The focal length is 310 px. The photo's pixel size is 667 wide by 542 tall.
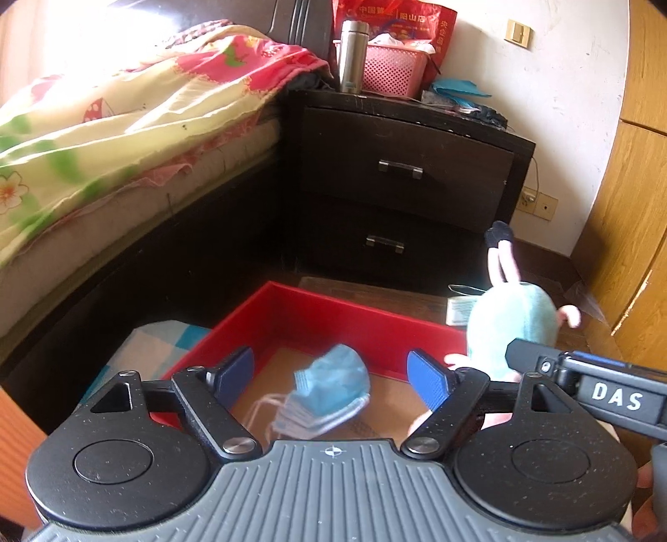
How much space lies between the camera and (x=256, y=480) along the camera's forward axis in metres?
0.050

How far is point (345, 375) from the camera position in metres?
0.262

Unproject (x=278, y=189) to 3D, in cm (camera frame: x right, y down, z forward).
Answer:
(-12.9, -22.3, 72.3)

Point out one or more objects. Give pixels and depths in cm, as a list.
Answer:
- red box (316, 311): 28.7 cm
- floral quilt (116, 116): 34.7 cm

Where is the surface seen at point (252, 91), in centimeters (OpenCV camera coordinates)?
(-14.9, -35.6, 49.0)

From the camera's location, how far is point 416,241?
2.323 feet

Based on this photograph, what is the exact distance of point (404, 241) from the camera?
718 millimetres

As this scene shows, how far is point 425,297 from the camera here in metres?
0.447

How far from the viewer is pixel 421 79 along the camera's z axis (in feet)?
2.279

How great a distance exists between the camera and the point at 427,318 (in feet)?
1.342

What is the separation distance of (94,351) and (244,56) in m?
0.695

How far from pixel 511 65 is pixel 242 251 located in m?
0.978

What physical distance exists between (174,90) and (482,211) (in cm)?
68.6

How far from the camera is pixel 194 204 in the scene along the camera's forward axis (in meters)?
0.448

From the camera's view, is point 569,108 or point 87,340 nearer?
point 87,340

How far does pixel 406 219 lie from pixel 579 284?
75.0 centimetres

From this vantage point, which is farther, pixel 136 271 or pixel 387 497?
pixel 136 271

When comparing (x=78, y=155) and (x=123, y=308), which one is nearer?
(x=78, y=155)
